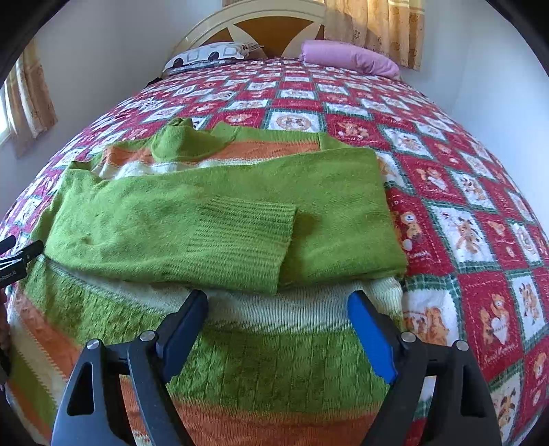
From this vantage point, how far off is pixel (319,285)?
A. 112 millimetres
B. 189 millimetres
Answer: A.
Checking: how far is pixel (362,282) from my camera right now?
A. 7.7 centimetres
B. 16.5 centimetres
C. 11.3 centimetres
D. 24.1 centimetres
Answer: C.
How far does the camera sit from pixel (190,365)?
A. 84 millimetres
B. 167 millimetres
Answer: A.
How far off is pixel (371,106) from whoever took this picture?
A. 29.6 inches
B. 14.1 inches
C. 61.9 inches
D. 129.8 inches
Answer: B.
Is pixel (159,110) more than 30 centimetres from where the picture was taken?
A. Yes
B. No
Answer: A.
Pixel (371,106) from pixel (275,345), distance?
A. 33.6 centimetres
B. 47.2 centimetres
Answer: B.
